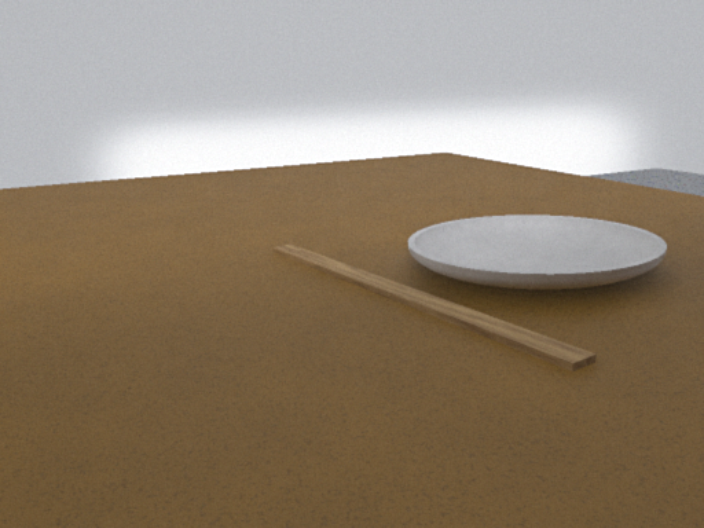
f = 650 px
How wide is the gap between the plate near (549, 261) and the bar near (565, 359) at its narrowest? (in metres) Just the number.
0.02
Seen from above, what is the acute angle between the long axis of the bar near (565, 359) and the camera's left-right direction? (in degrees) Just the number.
56
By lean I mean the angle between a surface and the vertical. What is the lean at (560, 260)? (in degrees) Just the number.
90
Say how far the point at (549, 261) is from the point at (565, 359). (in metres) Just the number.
0.17
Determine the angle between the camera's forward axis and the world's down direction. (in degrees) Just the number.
75
